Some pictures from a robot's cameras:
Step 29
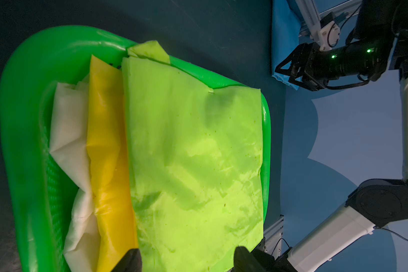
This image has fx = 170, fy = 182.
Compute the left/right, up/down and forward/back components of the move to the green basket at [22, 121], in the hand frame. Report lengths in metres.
Looks like 0.102 meters left, 0.055 meters up and 0.036 meters forward.
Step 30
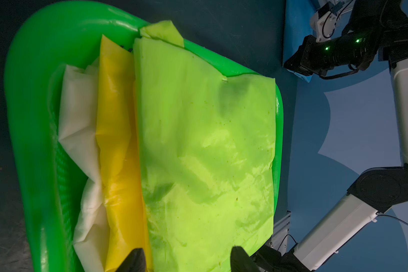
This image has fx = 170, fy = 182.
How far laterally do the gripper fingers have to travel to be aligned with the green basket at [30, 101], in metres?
Roughly 0.093 meters left.
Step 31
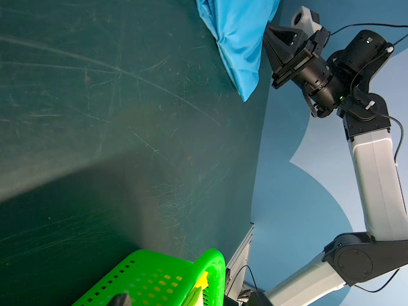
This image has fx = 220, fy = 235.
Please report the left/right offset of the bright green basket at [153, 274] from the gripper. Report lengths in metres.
It's 0.038 meters left.
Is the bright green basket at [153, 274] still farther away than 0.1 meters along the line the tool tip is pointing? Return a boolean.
false
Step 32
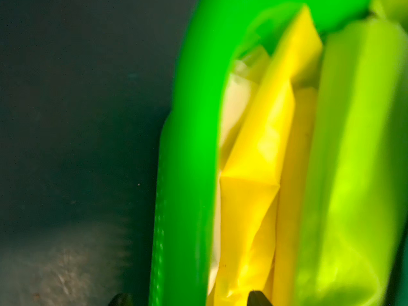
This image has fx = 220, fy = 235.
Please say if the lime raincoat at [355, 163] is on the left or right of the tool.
Hmm, right.
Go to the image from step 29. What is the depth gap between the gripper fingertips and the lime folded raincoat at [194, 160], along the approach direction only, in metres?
About 0.087 meters.
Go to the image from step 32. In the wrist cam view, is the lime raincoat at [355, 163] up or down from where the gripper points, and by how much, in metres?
Moving 0.047 meters up aligns it.
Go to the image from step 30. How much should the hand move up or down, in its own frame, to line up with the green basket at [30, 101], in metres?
Just 0.067 meters up.
